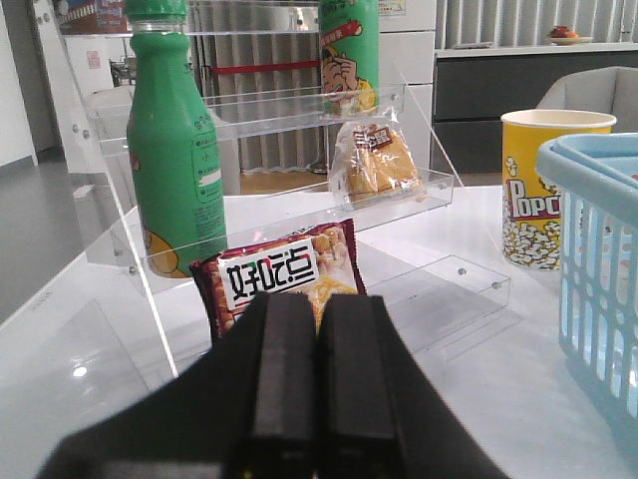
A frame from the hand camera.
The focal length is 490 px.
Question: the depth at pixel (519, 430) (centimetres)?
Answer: About 35.8 cm.

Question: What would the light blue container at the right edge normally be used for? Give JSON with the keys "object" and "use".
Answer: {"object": "light blue plastic basket", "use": "holding or carrying items"}

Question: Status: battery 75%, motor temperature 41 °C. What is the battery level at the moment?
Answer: The battery is at 75%.

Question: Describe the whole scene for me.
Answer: A dark gripper reaches toward a clear tiered display stand on a white table, with packaged snacks and a green bottle on it. A light blue basket and a yellow and white tub are on the right. Cabinets and a light-coloured chair are in the background.

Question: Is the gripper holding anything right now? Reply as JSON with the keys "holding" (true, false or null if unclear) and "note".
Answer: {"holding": null, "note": "The dark fingers are close together in front of a snack packet, but nothing can clearly be seen gripped between them."}

